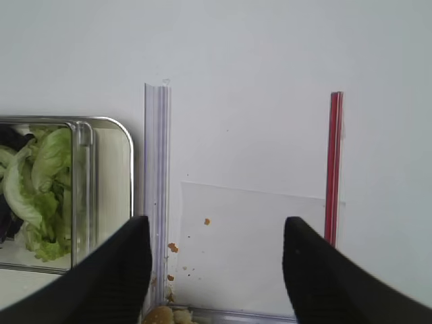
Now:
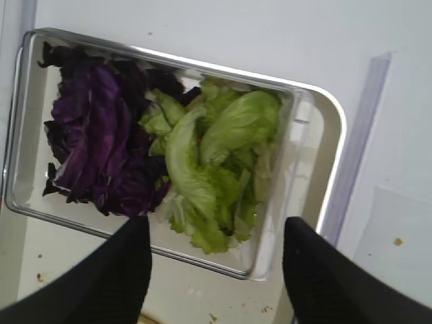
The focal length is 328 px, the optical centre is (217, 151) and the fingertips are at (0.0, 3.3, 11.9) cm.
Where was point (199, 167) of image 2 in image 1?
[30, 195]
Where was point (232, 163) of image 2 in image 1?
[57, 186]
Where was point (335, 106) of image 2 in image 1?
[121, 127]
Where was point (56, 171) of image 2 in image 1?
out of view
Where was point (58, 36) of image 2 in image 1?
out of view
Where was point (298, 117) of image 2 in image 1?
[79, 142]
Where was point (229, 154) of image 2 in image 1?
[52, 180]
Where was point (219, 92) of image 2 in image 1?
[43, 134]
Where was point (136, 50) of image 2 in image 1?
out of view
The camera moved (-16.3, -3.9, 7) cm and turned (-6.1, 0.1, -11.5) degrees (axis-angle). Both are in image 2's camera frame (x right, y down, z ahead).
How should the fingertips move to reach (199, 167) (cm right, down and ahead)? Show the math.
Match in image 1: (30, 195)
Lens distortion: small
Without the rotation = (30, 195) rotated by (6.1, -0.1, 11.5) degrees = (28, 122)
Shift in x = 28 - 199 = -171 px
Pixels from centre = 28 - 217 = -189 px
Depth = (focal length × move right - pixels from centre × move ahead) / shift = (328 × (-16.3) - (-189) × 7) / (-171) = (-5346.4 - (-1323)) / (-171) = -4023.4 / (-171) = 23.5 cm
Right of the camera = (x - centre x) × depth / focal length = (199 - 217) × 23.5 / 328 = -1.3 cm
Down from the camera = (y - centre y) × depth / focal length = (167 - 151) × 23.5 / 328 = 1.1 cm
Offset = (right, down, depth) - fingertips = (-1.3, 1.1, 23.5) - (0.0, 3.3, 11.9) = (-1.3, -2.2, 11.6) cm
Between the fingers? no
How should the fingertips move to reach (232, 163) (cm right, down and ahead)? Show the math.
Match in image 1: (57, 186)
Lens distortion: small
Without the rotation = (57, 186) rotated by (6.1, -0.1, 11.5) degrees = (56, 119)
Shift in x = 56 - 232 = -176 px
Pixels from centre = 56 - 217 = -161 px
Depth = (focal length × move right - pixels from centre × move ahead) / shift = (328 × (-16.3) - (-161) × 7) / (-176) = (-5346.4 - (-1127)) / (-176) = -4219.4 / (-176) = 24.0 cm
Right of the camera = (x - centre x) × depth / focal length = (232 - 217) × 24.0 / 328 = 1.1 cm
Down from the camera = (y - centre y) × depth / focal length = (163 - 151) × 24.0 / 328 = 0.9 cm
Offset = (right, down, depth) - fingertips = (1.1, 0.9, 24.0) - (0.0, 3.3, 11.9) = (1.1, -2.4, 12.1) cm
Between the fingers? no
